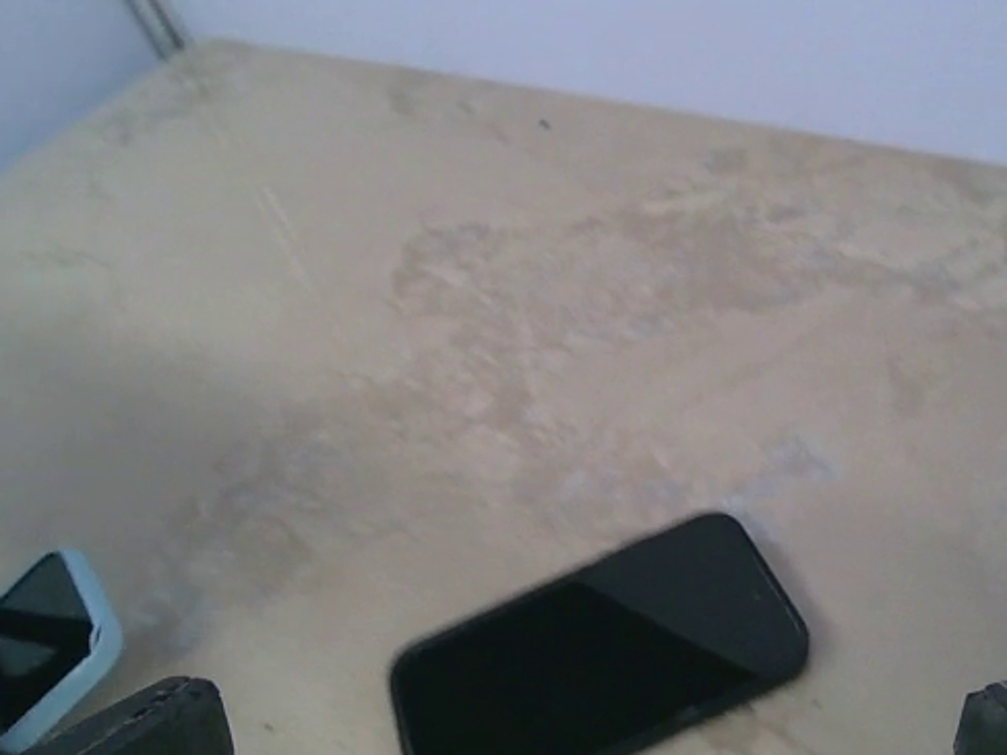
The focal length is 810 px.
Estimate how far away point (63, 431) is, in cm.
45.8
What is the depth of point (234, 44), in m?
0.760
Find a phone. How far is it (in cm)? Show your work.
Location: (677, 627)
Endpoints: (405, 754), (776, 583)
Size in pixels = √((776 − 405)² + (754 − 583)²) = 409 px
Actual size ≈ 15.0 cm
Depth = focal length × actual size ÷ size in pixels = 810 × 15.0 ÷ 409 = 29.7 cm
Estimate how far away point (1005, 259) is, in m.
0.397
